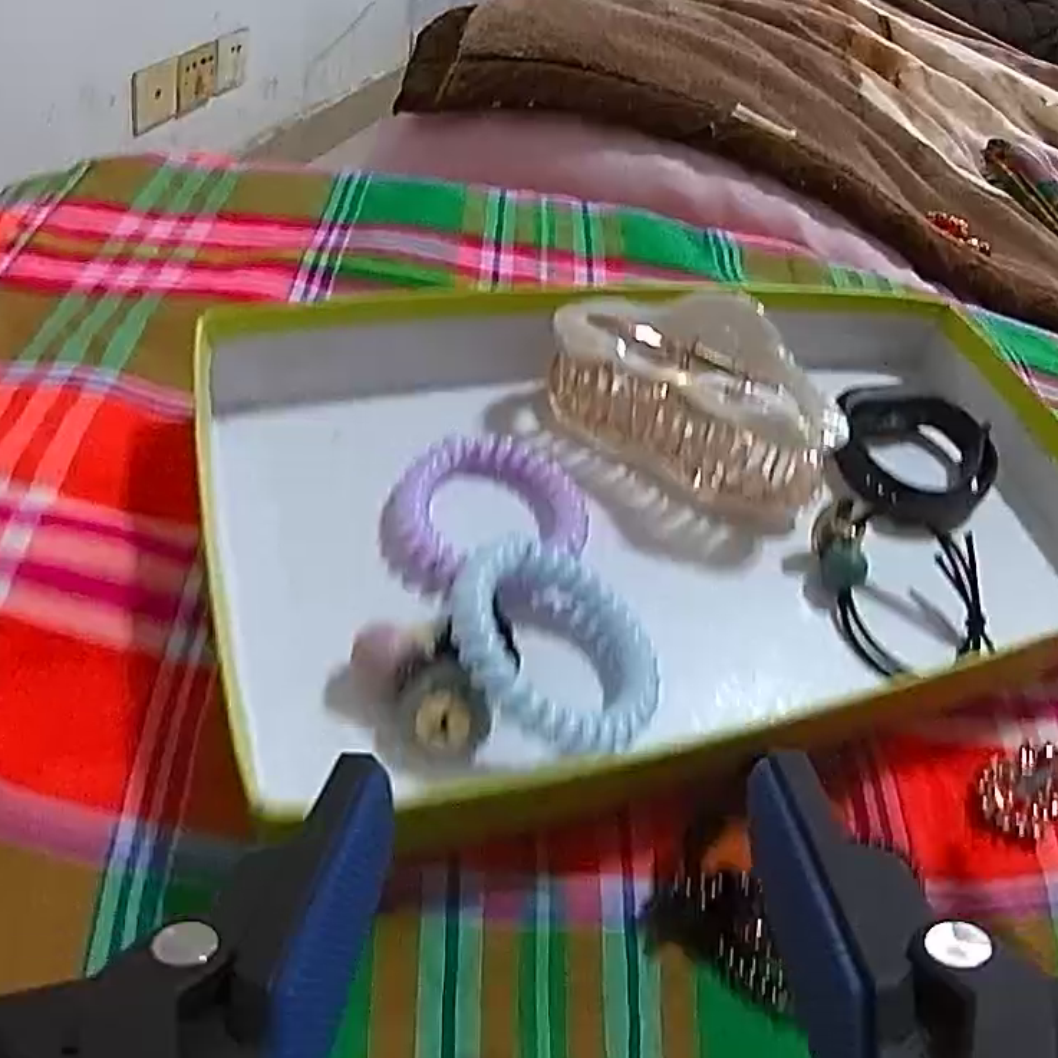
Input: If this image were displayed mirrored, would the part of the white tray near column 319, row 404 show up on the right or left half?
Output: right
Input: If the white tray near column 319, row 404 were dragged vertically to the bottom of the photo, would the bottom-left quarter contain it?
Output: yes
